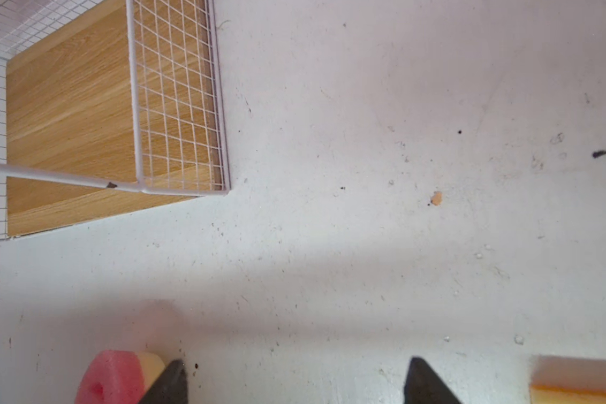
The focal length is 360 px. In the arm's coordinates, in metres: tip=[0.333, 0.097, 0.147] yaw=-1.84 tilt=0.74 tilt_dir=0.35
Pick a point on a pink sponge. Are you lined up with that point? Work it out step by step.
Pink sponge: pixel (119, 376)
Going straight down, the gripper lands at: (394, 288)
Error right in the image: about -0.176 m
Error up in the image: about -0.061 m
Image right, in the arm's axes = (cos(yaw), sin(yaw)) = (cos(-1.84), sin(-1.84)) = (-0.266, -0.964)
Image up, in the arm's axes = (-sin(yaw), cos(yaw)) = (0.964, -0.266)
Move = error right * image right + error up * image up = -0.176 * (-0.266, -0.964) + (-0.061) * (0.964, -0.266) = (-0.012, 0.186) m
Goal = tip + move = (0.333, 0.097) + (-0.012, 0.186) = (0.321, 0.283) m
Length of the move = sqrt((-0.012)^2 + 0.186^2) = 0.186 m
Lined up (within 0.02 m)? 0.186 >= 0.02, so no
